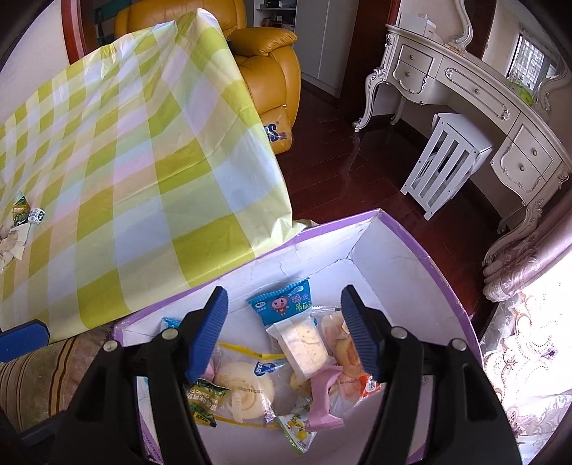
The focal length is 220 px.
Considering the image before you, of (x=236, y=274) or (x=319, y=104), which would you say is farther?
(x=319, y=104)

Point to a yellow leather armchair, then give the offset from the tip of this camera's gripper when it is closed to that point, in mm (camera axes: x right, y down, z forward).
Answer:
[272,64], offset (-58, -790, 629)

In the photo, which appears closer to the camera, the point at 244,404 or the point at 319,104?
the point at 244,404

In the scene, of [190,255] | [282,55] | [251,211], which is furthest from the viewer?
[282,55]

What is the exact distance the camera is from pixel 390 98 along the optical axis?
1.23 metres

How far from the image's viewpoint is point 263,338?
247 mm

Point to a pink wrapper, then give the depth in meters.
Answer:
[322, 401], 0.180 meters

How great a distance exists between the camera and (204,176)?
0.644 ft

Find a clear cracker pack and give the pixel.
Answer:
(304, 343)

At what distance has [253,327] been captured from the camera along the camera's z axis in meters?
0.26

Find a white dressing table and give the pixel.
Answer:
(465, 89)

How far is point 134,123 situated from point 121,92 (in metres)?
0.15

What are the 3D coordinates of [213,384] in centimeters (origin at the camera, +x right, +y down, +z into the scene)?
(-7.2, 15.1, 17.8)

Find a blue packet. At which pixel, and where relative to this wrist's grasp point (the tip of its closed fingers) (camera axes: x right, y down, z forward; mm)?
[282, 302], offset (-4, 40, 114)

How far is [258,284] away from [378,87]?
1470 millimetres

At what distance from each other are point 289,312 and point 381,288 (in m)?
0.13

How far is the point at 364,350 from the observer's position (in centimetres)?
7.6

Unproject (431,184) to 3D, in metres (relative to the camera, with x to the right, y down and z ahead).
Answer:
(0.707, -0.249, 0.872)

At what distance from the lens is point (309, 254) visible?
24.1cm

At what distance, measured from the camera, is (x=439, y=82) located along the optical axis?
675 millimetres

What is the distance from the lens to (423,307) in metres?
0.21

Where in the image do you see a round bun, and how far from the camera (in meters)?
(243, 390), 0.183 meters

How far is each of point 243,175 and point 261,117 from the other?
81.7 centimetres
